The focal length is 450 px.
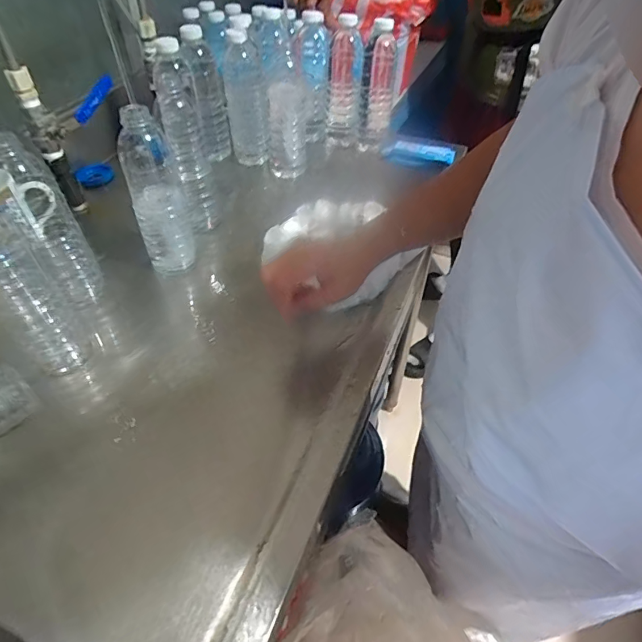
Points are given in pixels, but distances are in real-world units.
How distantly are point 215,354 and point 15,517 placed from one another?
23.7 centimetres

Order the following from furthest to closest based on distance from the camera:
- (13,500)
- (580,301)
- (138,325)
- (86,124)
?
(86,124)
(138,325)
(13,500)
(580,301)

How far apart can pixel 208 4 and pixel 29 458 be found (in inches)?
37.47

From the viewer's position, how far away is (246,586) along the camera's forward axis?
35.1 centimetres

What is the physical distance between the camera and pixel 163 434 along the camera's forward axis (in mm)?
458

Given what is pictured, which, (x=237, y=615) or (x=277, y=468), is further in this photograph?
(x=277, y=468)

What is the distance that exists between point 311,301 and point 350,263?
5.4 cm

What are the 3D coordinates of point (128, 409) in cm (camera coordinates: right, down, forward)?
(-20.3, 9.4, 46.9)

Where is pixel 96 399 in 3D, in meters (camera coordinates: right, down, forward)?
(-0.238, 0.083, 0.473)

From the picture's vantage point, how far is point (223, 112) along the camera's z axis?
0.757 m

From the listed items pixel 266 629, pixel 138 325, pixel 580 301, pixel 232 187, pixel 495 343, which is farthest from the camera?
pixel 232 187

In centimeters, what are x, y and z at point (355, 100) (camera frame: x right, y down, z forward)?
(6.1, -39.2, 79.2)

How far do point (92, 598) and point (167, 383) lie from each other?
8.16 inches

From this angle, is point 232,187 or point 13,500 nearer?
point 13,500

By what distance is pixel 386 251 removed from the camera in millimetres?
462

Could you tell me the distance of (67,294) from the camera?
55.0 centimetres

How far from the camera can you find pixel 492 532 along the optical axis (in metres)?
0.427

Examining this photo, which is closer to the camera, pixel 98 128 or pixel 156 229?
pixel 156 229

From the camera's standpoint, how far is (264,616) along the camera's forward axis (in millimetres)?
339

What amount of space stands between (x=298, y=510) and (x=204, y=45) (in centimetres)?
69.0

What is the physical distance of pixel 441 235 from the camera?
0.486 m

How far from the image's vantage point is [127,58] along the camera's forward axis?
87.9 centimetres

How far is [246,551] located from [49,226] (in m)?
0.437
